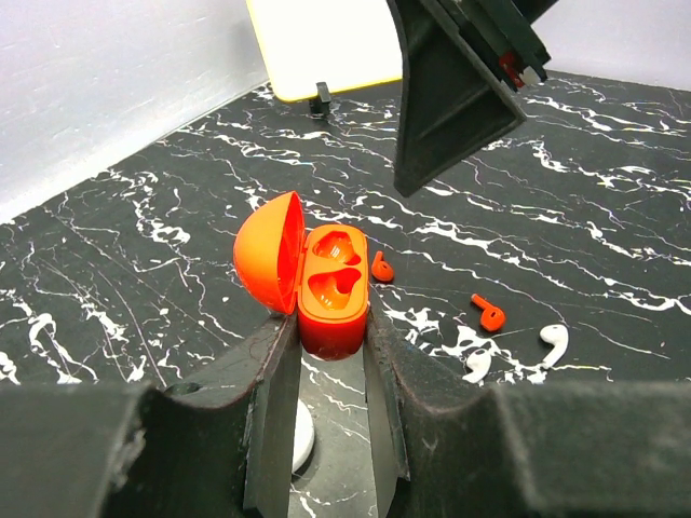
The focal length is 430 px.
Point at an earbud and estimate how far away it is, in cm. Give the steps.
Pixel: (555, 335)
Edges: (553, 366), (554, 325)
Size in the image = √((554 − 553)² + (366 − 325)²) = 41 px
Physical size ≈ 2.8 cm
Depth = focal length × physical size ÷ size in the image = 430 × 2.8 ÷ 41 = 29.4 cm
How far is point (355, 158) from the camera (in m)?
0.473
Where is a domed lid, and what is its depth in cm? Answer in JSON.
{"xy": [270, 240], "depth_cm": 11.8}
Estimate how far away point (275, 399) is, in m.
0.089
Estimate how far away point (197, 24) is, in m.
0.576
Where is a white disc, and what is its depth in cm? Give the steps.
Pixel: (303, 442)
Edges: (302, 465), (306, 408)
Size in the image = √((306 − 302)² + (465 − 408)²) = 57 px
Physical size ≈ 3.1 cm
Depth = focal length × physical size ÷ size in the image = 430 × 3.1 ÷ 57 = 23.4 cm
